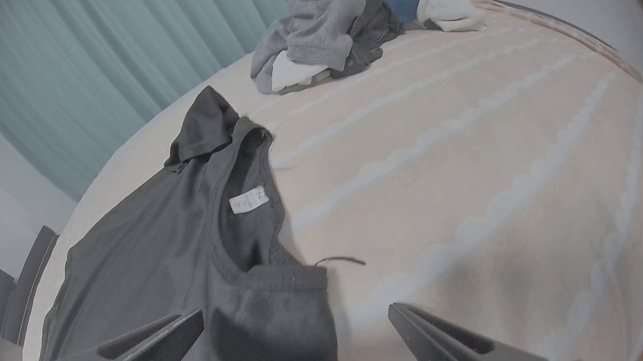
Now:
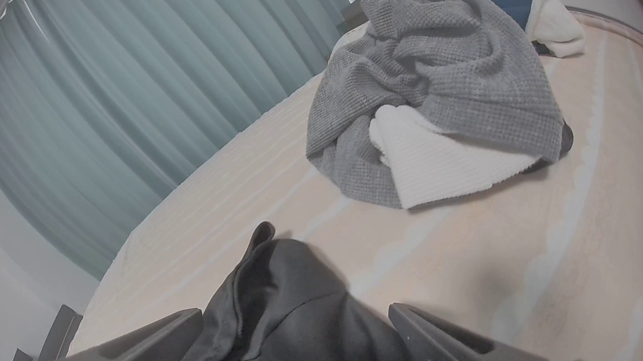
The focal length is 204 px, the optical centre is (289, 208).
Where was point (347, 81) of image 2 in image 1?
[269, 38]
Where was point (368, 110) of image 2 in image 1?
[276, 52]
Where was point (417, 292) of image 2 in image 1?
[265, 113]
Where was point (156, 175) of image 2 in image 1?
[142, 100]
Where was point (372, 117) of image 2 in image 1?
[277, 55]
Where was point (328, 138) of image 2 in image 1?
[259, 67]
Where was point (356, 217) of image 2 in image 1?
[260, 99]
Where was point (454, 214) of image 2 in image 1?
[293, 93]
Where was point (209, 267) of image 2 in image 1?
hidden
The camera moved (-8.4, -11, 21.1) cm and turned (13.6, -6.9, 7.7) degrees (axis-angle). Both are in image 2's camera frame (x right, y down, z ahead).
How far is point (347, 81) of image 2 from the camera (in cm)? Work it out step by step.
In image 1: (269, 38)
Lens distortion: too large to triangulate
Estimated depth: about 16.1 cm
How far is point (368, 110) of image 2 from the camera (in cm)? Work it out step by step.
In image 1: (276, 52)
Lens distortion: too large to triangulate
Estimated depth: about 16.1 cm
